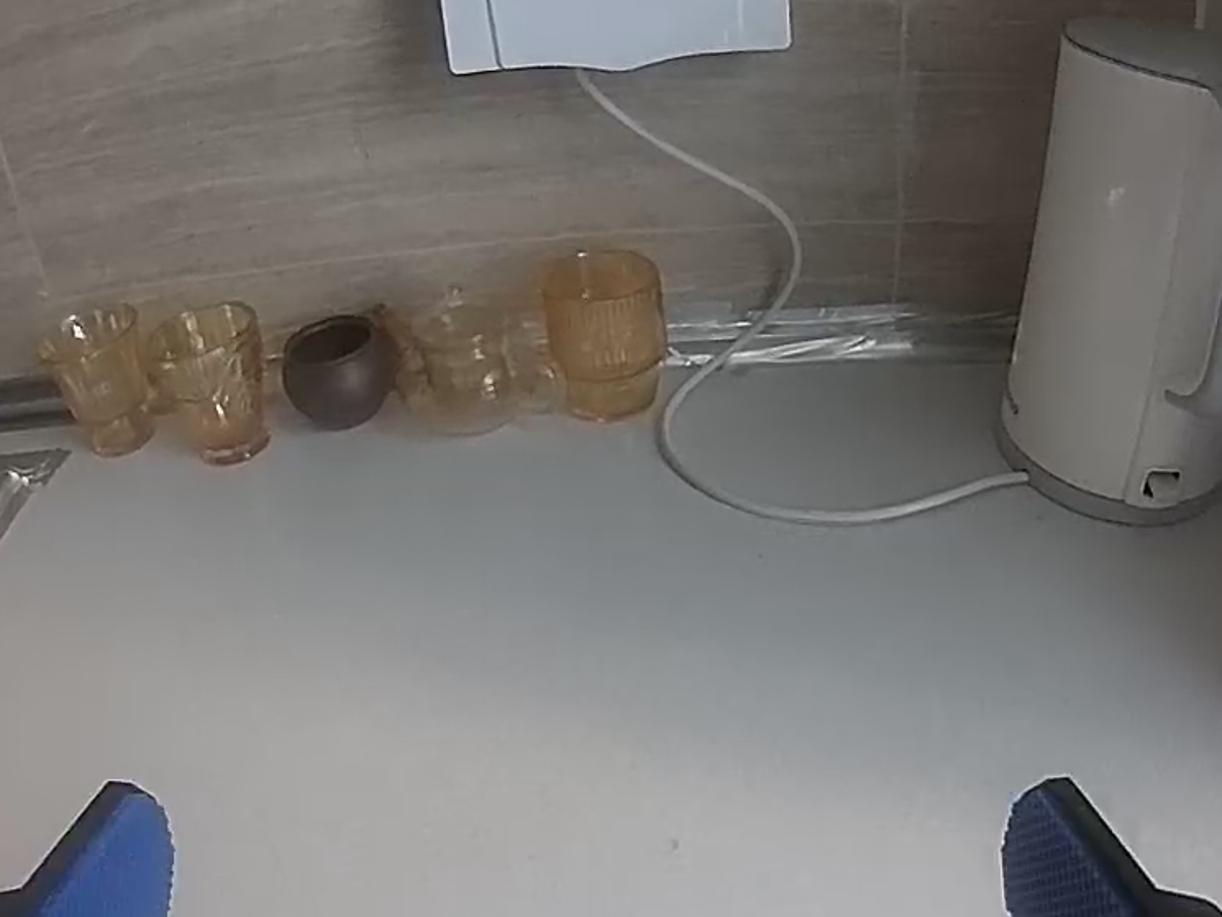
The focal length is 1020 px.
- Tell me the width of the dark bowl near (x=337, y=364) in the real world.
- about 7.3 cm
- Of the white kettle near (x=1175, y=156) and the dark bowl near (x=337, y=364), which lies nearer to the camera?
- the white kettle
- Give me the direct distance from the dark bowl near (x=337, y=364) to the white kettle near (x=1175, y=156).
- about 48.9 cm
